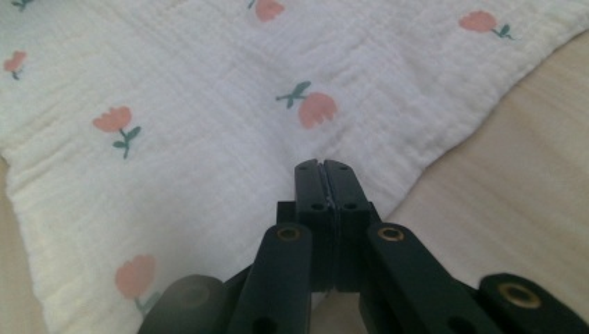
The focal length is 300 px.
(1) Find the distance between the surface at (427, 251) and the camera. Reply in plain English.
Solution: Relative to the camera, the surface at (427, 251) sits at a depth of 0.062 metres.
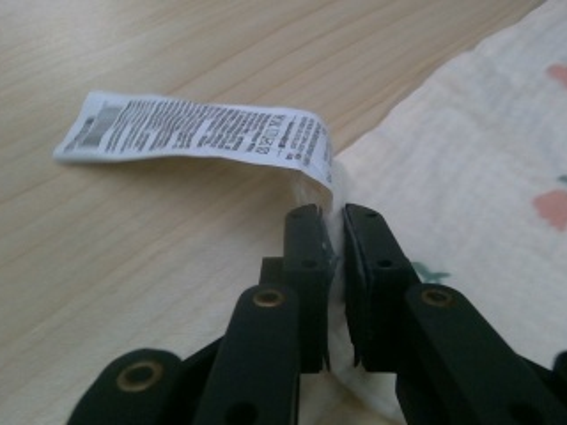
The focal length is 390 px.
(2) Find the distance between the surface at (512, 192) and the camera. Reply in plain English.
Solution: Relative to the camera, the surface at (512, 192) sits at a depth of 0.141 metres.
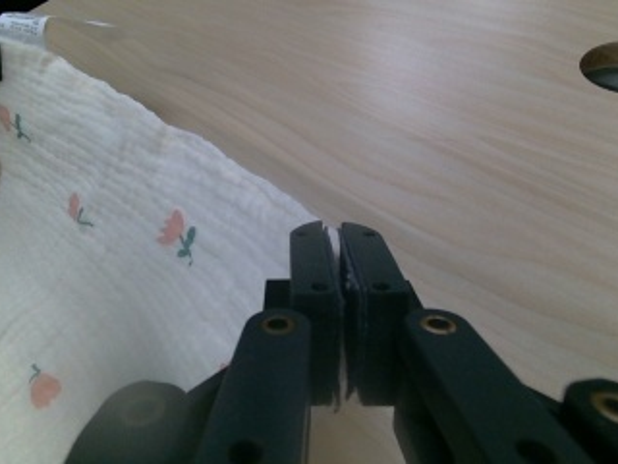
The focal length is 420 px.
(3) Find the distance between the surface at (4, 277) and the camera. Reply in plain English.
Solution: Relative to the camera, the surface at (4, 277) sits at a depth of 0.226 metres.
